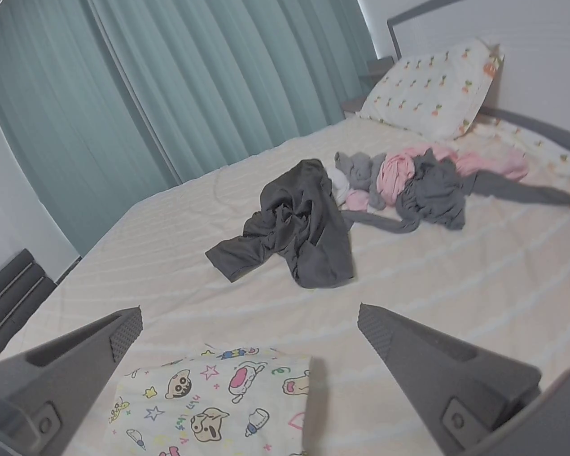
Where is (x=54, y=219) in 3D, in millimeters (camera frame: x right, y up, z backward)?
(-2432, 5, -1726)

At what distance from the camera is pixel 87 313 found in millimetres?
546

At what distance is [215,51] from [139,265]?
53.29 inches

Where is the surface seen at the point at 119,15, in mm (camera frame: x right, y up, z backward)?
(-1074, 1427, -896)

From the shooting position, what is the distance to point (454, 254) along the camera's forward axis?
0.361m

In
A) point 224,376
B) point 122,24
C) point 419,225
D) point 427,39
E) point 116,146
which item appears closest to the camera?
point 224,376

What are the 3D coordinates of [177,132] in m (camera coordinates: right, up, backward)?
(-0.755, 0.672, -1.438)

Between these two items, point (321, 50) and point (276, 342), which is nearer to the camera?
point (276, 342)

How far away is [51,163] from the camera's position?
1.406 metres

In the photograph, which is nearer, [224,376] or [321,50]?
[224,376]

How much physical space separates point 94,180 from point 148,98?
0.938m

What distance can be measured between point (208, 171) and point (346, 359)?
5.199 ft

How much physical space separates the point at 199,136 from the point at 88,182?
1182 millimetres

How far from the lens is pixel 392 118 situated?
860mm

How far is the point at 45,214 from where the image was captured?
5.365ft

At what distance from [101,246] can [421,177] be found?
1.389 metres

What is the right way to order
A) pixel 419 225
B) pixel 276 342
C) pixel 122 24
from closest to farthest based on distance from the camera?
pixel 276 342, pixel 419 225, pixel 122 24

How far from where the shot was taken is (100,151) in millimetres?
1441

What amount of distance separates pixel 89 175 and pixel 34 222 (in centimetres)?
89.3

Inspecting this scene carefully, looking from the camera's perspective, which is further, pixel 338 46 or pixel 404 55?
pixel 338 46

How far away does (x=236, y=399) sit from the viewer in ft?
0.795

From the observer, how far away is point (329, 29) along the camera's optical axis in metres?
1.208

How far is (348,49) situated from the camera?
130.8 centimetres
